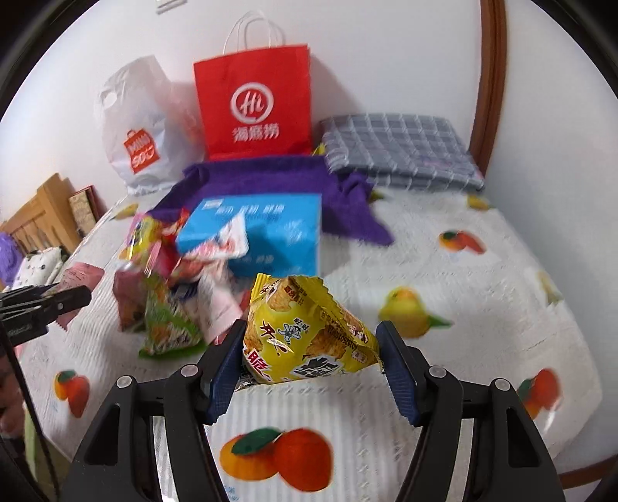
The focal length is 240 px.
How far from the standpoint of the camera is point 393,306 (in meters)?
0.225

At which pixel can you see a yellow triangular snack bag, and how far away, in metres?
(304,336), 0.083 metres

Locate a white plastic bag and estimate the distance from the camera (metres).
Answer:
(139, 128), 0.336 metres

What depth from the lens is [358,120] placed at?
483 millimetres

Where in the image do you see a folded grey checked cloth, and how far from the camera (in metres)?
[401,151], 0.426 metres

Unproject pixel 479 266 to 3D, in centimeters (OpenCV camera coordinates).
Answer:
(22.0, 0.5, 26.0)

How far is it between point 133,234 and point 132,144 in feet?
1.061

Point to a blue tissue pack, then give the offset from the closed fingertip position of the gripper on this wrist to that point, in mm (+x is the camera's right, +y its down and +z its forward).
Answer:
(267, 235), offset (-45, -62, 92)

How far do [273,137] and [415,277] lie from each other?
0.376 m

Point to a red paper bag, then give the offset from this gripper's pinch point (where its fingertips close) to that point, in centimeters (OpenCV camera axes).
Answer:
(254, 104), offset (-11.5, -34.1, 24.5)

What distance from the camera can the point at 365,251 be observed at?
0.285 m

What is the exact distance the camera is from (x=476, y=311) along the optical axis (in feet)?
0.691

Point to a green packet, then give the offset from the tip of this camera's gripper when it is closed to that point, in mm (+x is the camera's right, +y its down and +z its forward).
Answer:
(166,328), offset (-123, 18, 35)

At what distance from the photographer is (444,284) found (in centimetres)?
24.2

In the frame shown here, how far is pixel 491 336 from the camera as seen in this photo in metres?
0.186

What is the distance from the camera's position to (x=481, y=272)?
9.89 inches

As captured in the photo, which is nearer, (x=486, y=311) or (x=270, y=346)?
(x=270, y=346)

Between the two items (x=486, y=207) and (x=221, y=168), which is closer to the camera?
(x=486, y=207)

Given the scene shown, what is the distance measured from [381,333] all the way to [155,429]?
199 mm

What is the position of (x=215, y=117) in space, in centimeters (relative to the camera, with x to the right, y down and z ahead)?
(-19.9, -29.4, 38.7)

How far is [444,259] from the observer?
272 millimetres

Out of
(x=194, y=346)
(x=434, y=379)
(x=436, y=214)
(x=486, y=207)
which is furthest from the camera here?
(x=486, y=207)

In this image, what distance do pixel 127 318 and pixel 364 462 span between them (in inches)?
10.24
